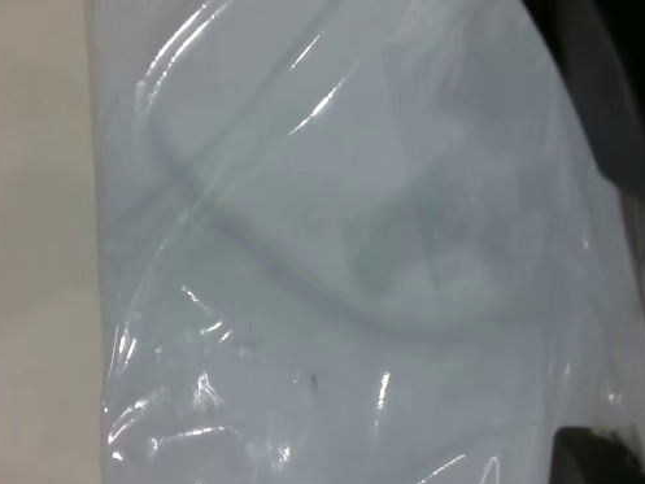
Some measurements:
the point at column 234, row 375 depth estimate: 23 cm.
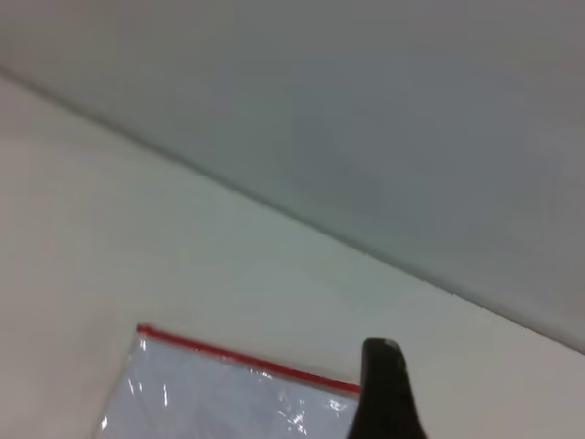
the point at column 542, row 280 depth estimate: 61 cm.
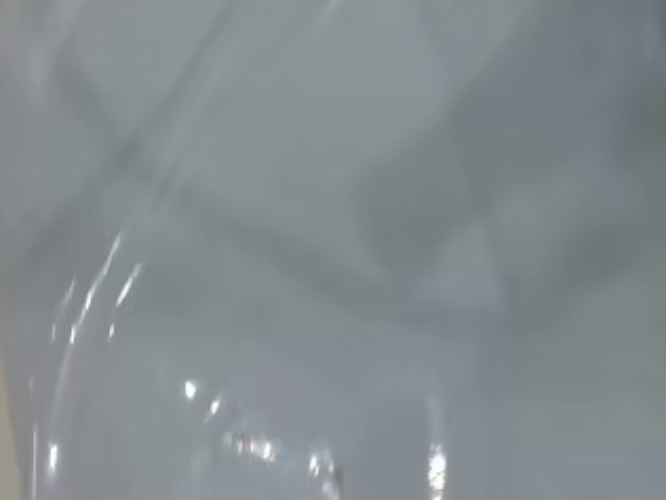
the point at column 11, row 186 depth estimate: 29 cm.
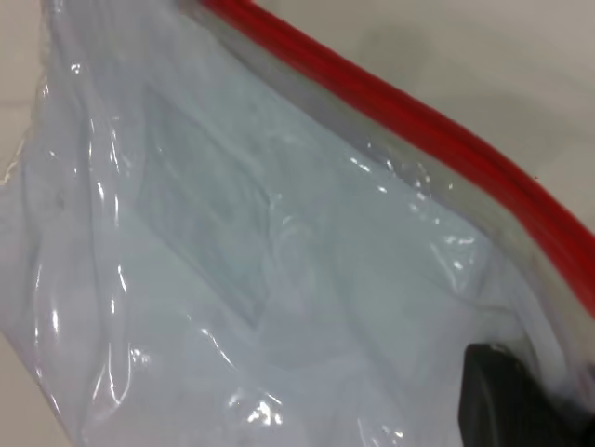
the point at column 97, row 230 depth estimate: 32 cm.
